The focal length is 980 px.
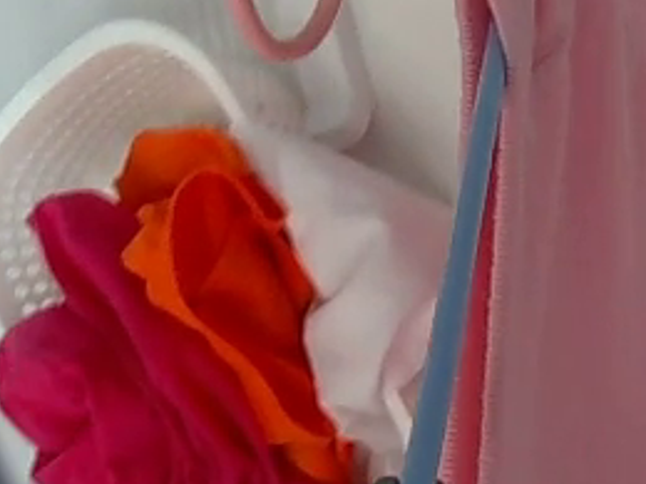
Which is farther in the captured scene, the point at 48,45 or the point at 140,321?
the point at 48,45

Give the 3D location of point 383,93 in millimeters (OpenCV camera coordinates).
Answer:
(33, -76, 513)

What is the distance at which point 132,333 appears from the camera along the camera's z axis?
46.2cm

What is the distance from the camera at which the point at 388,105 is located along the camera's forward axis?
0.514m

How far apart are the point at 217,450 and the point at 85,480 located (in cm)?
9.9

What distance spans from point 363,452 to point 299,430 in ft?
0.180

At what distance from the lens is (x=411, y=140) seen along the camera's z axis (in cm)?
50.9

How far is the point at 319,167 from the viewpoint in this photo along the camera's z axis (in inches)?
17.77

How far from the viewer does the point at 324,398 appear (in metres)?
0.446

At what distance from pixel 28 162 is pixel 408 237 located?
0.256m

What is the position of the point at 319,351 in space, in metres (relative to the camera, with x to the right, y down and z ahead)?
(-0.001, 0.050, 0.440)

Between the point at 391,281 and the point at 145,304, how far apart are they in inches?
4.54

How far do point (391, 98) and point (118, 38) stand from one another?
13.7 centimetres

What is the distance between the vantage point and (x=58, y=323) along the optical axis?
0.498 metres

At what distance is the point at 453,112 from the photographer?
49.2 cm

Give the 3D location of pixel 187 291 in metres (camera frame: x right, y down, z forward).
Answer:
(-0.056, 0.022, 0.420)

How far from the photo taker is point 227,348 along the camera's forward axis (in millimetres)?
432

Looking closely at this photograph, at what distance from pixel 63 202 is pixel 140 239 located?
62 mm

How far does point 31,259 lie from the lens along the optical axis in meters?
0.625
